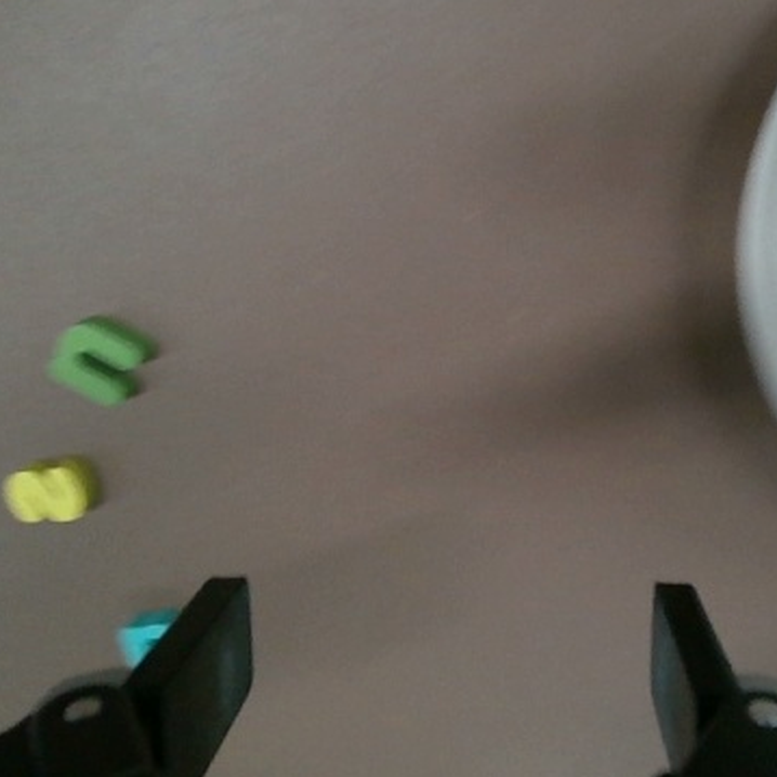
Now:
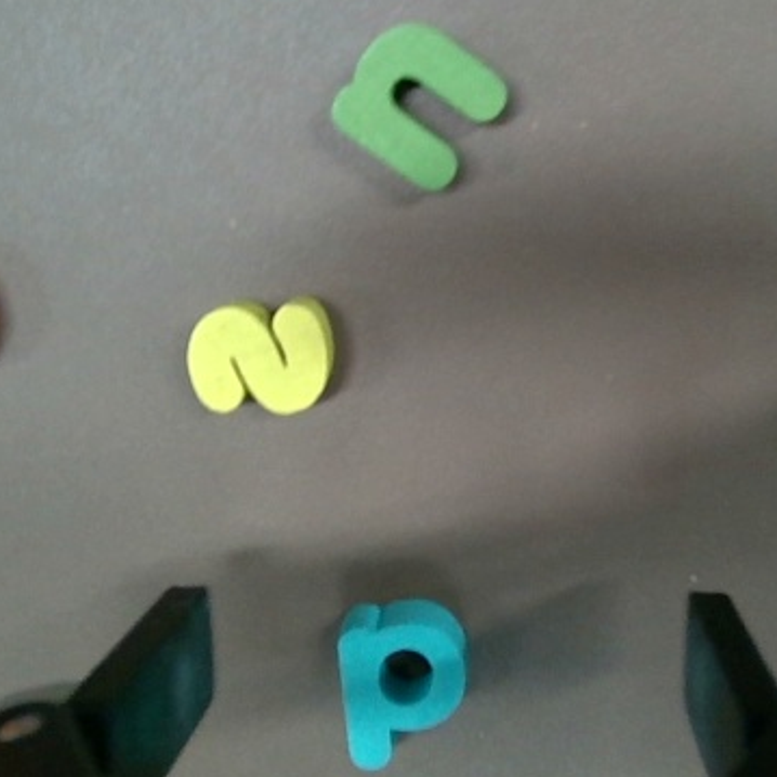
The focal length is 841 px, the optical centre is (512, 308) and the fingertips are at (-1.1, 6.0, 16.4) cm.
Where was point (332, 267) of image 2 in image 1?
[73, 443]
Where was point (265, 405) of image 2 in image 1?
[46, 522]
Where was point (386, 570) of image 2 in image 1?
[144, 595]
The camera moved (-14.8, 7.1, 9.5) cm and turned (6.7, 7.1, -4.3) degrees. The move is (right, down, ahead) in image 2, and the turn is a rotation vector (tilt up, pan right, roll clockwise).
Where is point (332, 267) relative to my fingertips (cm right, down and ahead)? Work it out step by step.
Same point in image 1: (73, 443)
Lens distortion: small
Without the rotation = (73, 443) rotated by (-6.7, -7.1, 4.3) degrees = (-97, 520)
Parallax in x = -97 - 332 = -429 px
Pixels from centre = -97 - 512 = -609 px
Depth = (focal length * move right - pixels from centre * move ahead) / parallax = (841 * (-14.8) - (-609) * 9.5) / (-429) = (-12446.8 - (-5785.5)) / (-429) = -6661.3 / (-429) = 15.5 cm
Right of the camera = (x - centre x) * depth / focal length = (332 - 512) * 15.5 / 841 = -3.3 cm
Down from the camera = (y - centre y) * depth / focal length = (267 - 308) * 15.5 / 841 = -0.8 cm
From the fingertips = (right, down, depth) - fingertips = (-3.3, -0.8, 15.5) - (-1.1, 6.0, 16.4) = (-2.2, -6.8, -0.9) cm
Would the fingertips close on that exact spot? no
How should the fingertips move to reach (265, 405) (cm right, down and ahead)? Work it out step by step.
Same point in image 1: (46, 522)
Lens distortion: small
Without the rotation = (46, 522) rotated by (-6.7, -7.1, 4.3) degrees = (-144, 609)
Parallax in x = -144 - 265 = -409 px
Pixels from centre = -144 - 512 = -656 px
Depth = (focal length * move right - pixels from centre * move ahead) / parallax = (841 * (-14.8) - (-656) * 9.5) / (-409) = (-12446.8 - (-6232)) / (-409) = -6214.8 / (-409) = 15.2 cm
Right of the camera = (x - centre x) * depth / focal length = (265 - 512) * 15.2 / 841 = -4.5 cm
Down from the camera = (y - centre y) * depth / focal length = (405 - 308) * 15.2 / 841 = 1.8 cm
From the fingertips = (right, down, depth) - fingertips = (-4.5, 1.8, 15.2) - (-1.1, 6.0, 16.4) = (-3.4, -4.2, -1.2) cm
Would the fingertips close on that exact spot? no
